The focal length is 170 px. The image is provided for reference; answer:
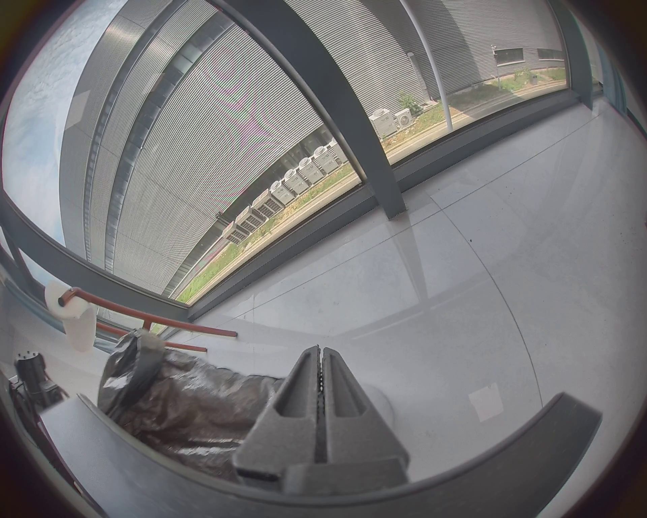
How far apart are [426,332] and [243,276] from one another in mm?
747

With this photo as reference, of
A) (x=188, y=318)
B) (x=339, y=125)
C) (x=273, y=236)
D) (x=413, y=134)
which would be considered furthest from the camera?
(x=188, y=318)

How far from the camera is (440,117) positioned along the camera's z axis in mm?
403

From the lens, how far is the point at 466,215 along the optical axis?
37.5cm

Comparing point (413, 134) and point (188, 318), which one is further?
point (188, 318)

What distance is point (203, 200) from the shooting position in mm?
526

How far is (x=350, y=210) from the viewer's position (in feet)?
1.851

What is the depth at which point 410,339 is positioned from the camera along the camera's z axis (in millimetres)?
351

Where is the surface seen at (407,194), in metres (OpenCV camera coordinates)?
(0.272, -0.211, 0.511)

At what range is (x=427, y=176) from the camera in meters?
0.479

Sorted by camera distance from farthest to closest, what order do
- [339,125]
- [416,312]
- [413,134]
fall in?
[413,134], [416,312], [339,125]

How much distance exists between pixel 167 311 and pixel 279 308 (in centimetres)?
98.1

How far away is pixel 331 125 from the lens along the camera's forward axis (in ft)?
1.305

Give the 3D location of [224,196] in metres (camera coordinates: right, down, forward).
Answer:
(-0.337, -0.218, 0.534)

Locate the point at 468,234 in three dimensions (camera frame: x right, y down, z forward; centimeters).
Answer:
(36.4, -6.5, 35.8)

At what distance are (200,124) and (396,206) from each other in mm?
600

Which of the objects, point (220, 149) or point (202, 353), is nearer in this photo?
point (220, 149)

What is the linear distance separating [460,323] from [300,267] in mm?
526

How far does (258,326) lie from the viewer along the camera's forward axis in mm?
653

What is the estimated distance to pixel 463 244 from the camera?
0.358 metres

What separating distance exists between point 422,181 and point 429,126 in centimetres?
19.2

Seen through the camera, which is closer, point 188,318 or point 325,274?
point 325,274

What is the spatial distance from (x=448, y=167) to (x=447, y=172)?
0.080ft
